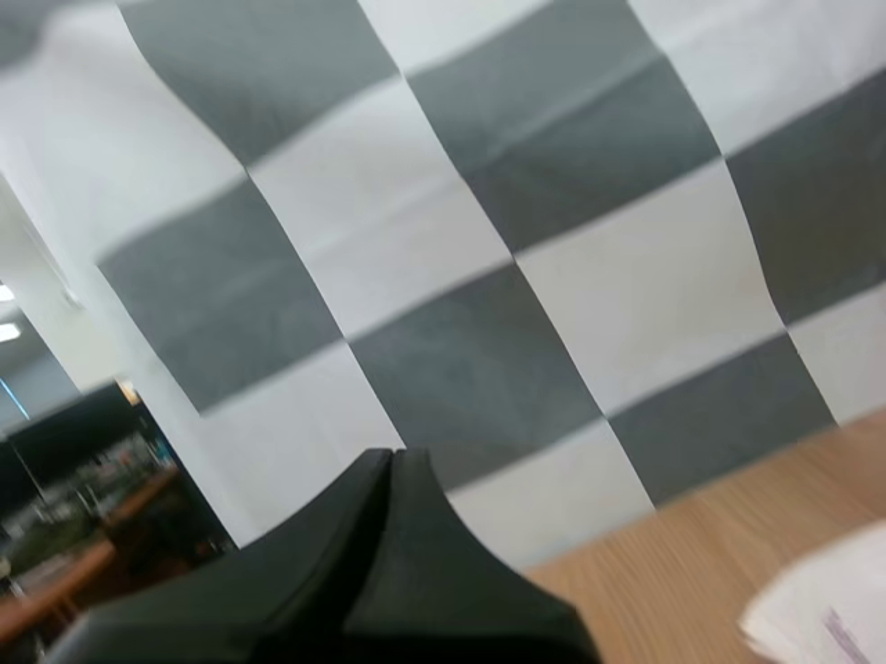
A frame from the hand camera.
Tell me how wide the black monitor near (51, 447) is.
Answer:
31.4 centimetres
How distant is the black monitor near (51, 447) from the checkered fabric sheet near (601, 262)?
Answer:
332.3 centimetres
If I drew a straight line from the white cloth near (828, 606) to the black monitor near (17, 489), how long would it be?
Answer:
340.8 centimetres
